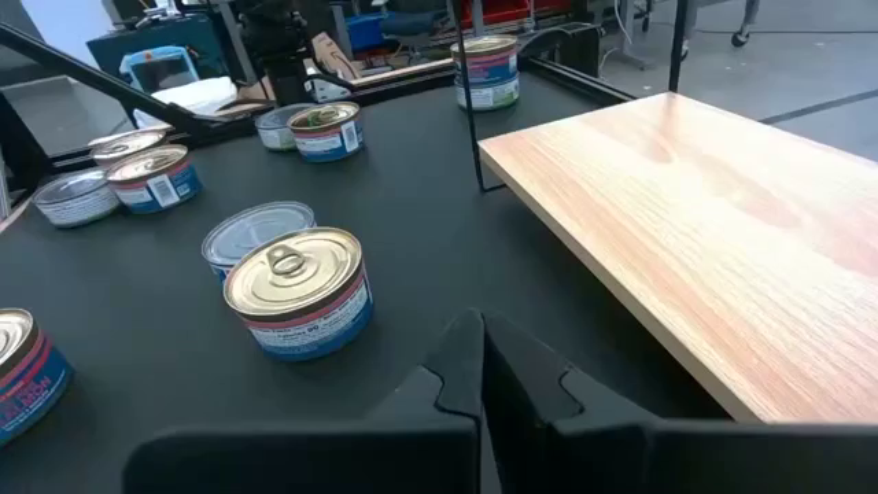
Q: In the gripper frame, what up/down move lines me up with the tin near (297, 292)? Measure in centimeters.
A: Down 5.6 centimeters.
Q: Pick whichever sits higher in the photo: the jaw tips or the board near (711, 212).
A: The board near (711, 212).
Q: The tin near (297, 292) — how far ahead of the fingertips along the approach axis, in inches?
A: 5.2 inches.
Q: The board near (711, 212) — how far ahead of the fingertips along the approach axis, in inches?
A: 6.1 inches.
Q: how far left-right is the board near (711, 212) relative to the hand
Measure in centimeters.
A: Right 14.6 centimeters.
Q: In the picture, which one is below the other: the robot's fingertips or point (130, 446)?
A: Point (130, 446).
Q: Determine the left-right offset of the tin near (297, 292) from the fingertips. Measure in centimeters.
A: Left 9.4 centimeters.
